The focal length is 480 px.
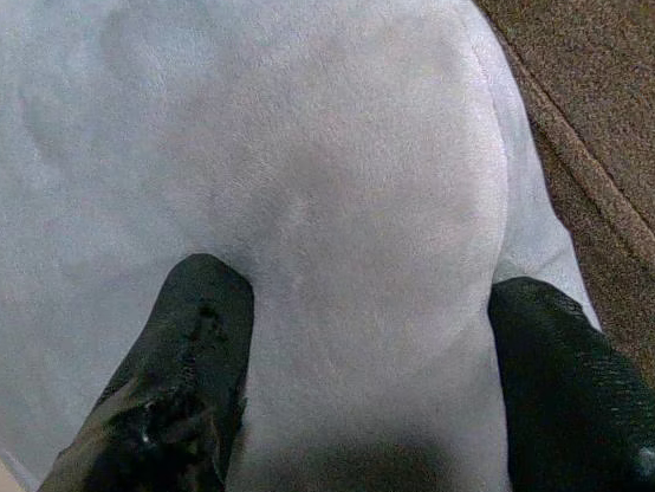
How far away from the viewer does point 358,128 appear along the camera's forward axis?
0.267 feet

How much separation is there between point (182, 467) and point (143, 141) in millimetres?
65

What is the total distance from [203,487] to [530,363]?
5.2 centimetres

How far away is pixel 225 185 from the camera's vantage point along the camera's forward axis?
0.298 feet

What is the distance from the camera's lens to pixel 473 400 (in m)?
0.08

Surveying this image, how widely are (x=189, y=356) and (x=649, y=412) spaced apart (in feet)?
0.20

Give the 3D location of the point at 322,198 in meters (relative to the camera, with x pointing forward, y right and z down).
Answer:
(0.083, -0.001, -0.008)

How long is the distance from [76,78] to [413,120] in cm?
7.7

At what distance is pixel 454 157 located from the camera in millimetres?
81

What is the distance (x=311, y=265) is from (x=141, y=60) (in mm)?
54

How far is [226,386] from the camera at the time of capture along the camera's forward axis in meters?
0.07

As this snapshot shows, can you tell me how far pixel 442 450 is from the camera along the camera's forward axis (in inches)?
3.11

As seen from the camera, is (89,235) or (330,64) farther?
(89,235)

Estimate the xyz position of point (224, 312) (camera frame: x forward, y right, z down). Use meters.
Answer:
(0.079, -0.017, 0.011)

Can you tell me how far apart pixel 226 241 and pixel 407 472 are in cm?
5.3

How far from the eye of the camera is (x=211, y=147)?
9.1 centimetres

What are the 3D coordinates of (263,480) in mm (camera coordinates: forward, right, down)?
(86, -12, 42)

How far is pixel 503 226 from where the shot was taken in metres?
0.08

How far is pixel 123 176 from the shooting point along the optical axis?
4.09 inches
